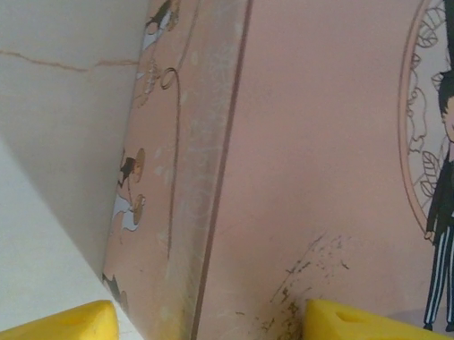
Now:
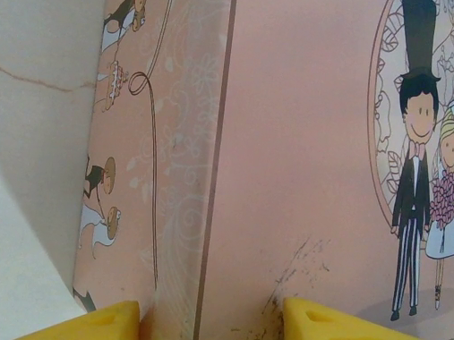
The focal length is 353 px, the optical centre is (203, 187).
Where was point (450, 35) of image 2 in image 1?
out of view
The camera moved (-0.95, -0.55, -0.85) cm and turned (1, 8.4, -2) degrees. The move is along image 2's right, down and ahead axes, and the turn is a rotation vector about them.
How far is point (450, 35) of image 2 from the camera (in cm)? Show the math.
Same point in image 1: out of view, so can't triangulate
Depth ~ 14.1 cm
